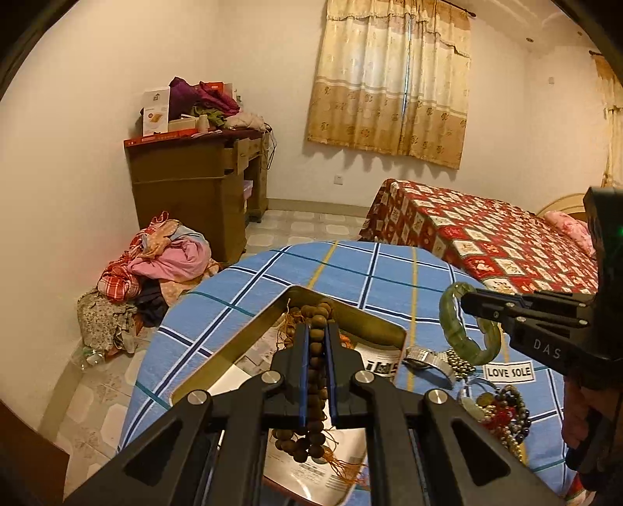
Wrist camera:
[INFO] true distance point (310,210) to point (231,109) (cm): 125.3
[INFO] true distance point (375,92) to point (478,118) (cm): 109.8
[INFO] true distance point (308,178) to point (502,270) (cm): 192.9
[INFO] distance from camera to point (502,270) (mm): 473
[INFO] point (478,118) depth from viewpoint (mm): 1599
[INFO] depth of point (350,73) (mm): 1513
